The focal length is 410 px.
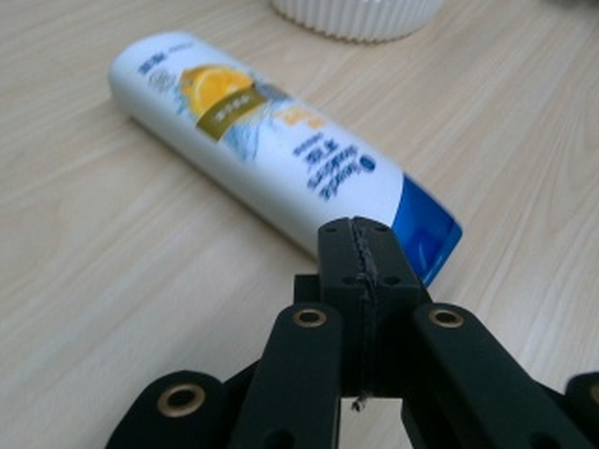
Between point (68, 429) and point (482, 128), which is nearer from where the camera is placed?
point (68, 429)

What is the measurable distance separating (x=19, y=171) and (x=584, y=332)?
0.863 feet

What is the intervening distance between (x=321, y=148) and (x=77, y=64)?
0.518 ft

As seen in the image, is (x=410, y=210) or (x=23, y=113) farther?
(x=23, y=113)

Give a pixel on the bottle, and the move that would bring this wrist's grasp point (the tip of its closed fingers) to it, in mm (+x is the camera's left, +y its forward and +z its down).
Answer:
[276, 148], offset (24, 52, -37)

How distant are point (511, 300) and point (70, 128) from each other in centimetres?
22.5

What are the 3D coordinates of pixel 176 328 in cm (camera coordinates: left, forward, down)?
(4.6, 15.5, 3.9)

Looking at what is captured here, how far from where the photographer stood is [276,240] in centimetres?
18.1

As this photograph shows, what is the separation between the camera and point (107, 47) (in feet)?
0.79

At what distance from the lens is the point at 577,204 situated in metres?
0.22

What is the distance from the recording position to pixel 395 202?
156mm

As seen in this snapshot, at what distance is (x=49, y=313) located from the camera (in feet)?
0.50

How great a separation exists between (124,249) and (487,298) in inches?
6.24

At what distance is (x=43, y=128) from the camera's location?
20.0 centimetres

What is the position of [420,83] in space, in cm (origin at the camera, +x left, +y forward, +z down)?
(-7.9, 26.0, -9.2)

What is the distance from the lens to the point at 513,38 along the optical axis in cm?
30.8

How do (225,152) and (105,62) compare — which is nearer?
(225,152)

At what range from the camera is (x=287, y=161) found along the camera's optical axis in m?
0.16
